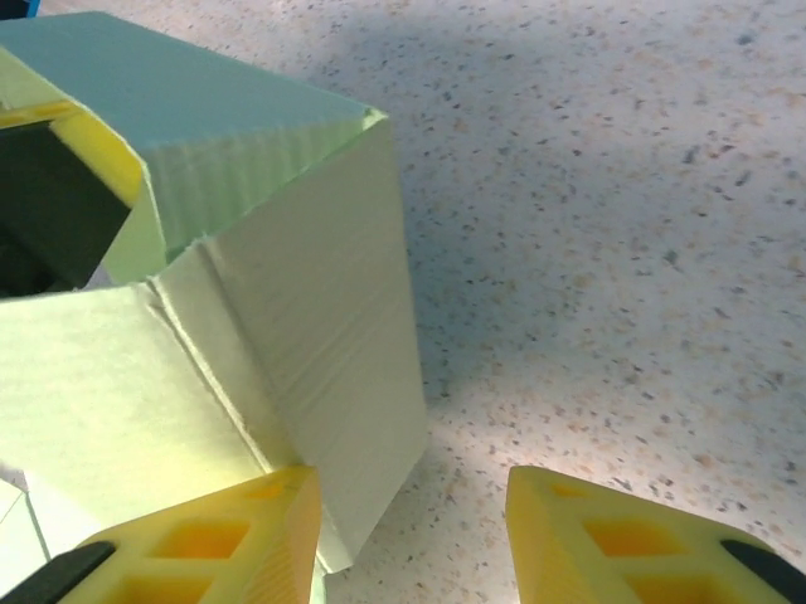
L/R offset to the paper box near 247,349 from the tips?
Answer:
25 millimeters to the left.
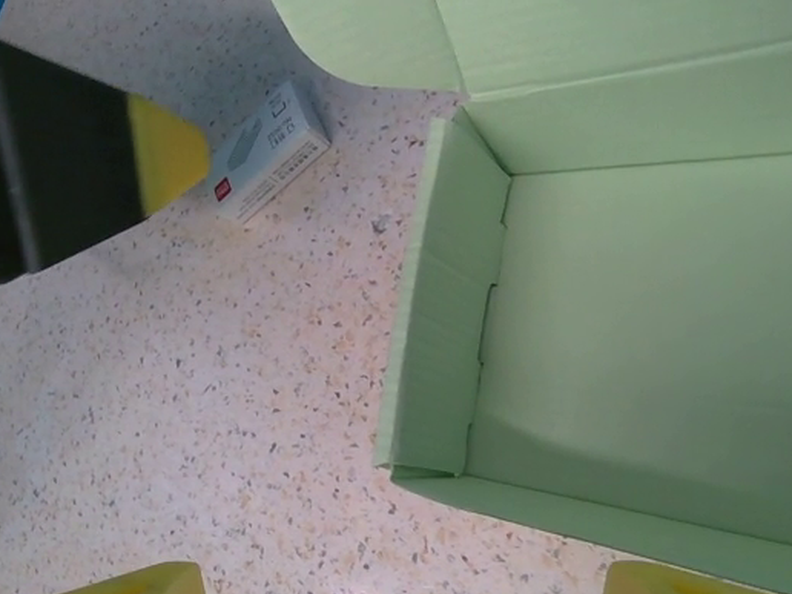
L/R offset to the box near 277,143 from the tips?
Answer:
49 millimeters to the left.
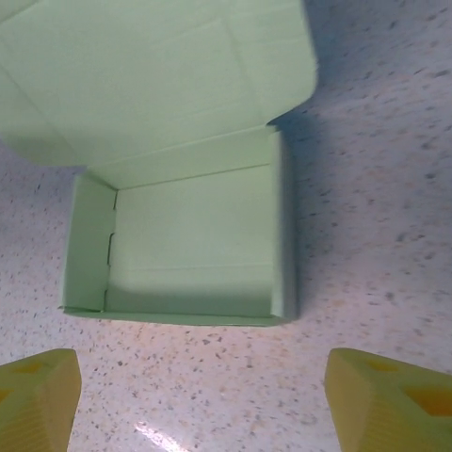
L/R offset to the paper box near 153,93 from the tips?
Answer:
26 millimeters to the left.
